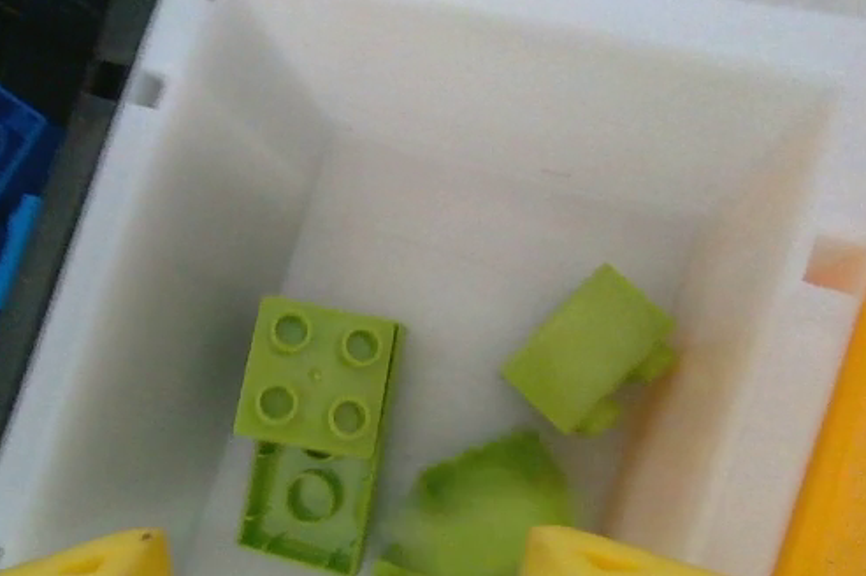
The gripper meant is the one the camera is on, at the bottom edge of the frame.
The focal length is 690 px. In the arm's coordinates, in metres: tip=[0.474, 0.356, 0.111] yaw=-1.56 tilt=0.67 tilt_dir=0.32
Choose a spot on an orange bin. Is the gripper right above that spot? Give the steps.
Orange bin: pixel (852, 496)
Going straight down, the gripper lands at: (420, 505)
Offset right in the picture ≈ 0.065 m
Offset up in the picture ≈ 0.008 m
Picture right, in the arm's axes = (cos(yaw), sin(yaw)) = (cos(-1.56), sin(-1.56)) = (0.011, -1.000)
Picture up, in the arm's axes = (-sin(yaw), cos(yaw)) = (1.000, 0.011)
Move = offset right * picture right + offset up * picture up = 0.065 * (0.011, -1.000) + 0.008 * (1.000, 0.011) = (0.009, -0.065) m
New position = tip + move = (0.474, 0.356) + (0.009, -0.065) = (0.483, 0.291) m
Distance to move = sqrt(0.009^2 + (-0.065)^2) = 0.066 m
Lined up (within 0.02 m)? 0.066 >= 0.02, so no
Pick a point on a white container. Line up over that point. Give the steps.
White container: pixel (519, 76)
Going straight down, the gripper lands at: (420, 505)
Offset right in the picture ≈ 0.028 m
Offset up in the picture ≈ 0.081 m
Picture right, in the arm's axes = (cos(yaw), sin(yaw)) = (cos(-1.56), sin(-1.56)) = (0.011, -1.000)
Picture up, in the arm's axes = (-sin(yaw), cos(yaw)) = (1.000, 0.011)
Move = offset right * picture right + offset up * picture up = 0.028 * (0.011, -1.000) + 0.081 * (1.000, 0.011) = (0.081, -0.027) m
New position = tip + move = (0.474, 0.356) + (0.081, -0.027) = (0.555, 0.329) m
Distance to move = sqrt(0.081^2 + (-0.027)^2) = 0.085 m
Lined up already (within 0.02 m)? 0.085 >= 0.02, so no
